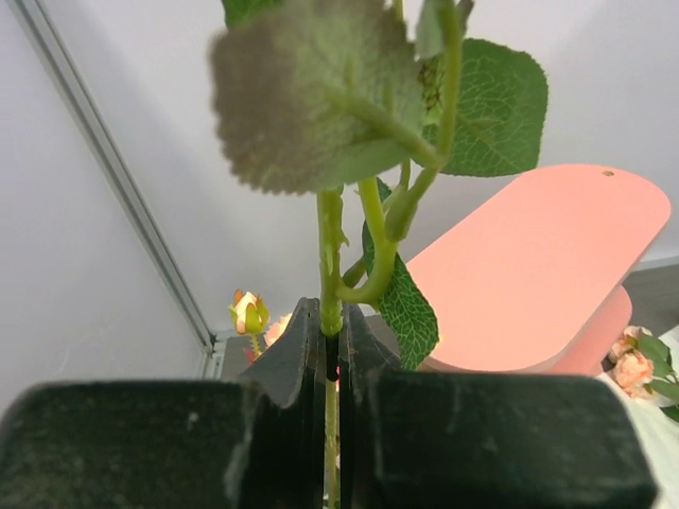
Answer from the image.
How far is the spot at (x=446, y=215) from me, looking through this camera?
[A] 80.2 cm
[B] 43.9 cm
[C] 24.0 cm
A
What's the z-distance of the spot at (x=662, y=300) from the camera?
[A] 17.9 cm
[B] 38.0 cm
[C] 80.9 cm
C
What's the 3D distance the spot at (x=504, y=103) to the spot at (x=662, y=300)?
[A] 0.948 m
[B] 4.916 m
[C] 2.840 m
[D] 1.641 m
A
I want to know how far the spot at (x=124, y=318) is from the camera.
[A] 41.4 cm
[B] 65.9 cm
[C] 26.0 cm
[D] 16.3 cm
B
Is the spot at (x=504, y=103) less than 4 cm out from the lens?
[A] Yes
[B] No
B
